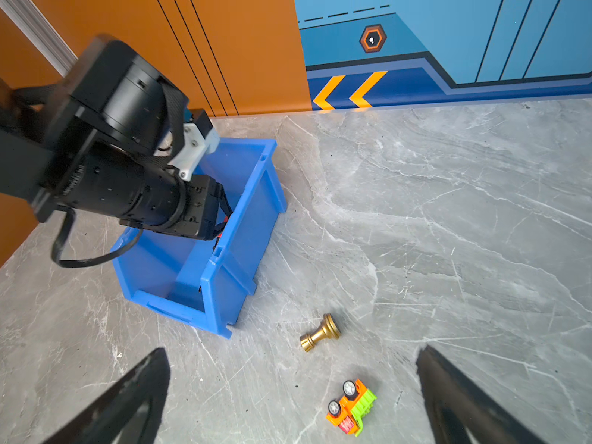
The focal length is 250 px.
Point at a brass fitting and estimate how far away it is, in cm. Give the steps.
Location: (321, 332)
Endpoints: (300, 342), (336, 324)
Size in the image = √((336 − 300)² + (342 − 324)²) = 40 px
True size ≈ 4.8 cm
Depth = focal length × true size ÷ size in the image = 250 × 4.8 ÷ 40 = 30.0 cm
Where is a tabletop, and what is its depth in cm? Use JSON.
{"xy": [486, 232], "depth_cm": 33.2}
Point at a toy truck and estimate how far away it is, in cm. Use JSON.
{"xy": [352, 407], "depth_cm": 24.5}
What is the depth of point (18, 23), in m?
0.58
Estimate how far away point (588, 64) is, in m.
0.42
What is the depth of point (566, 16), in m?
0.38
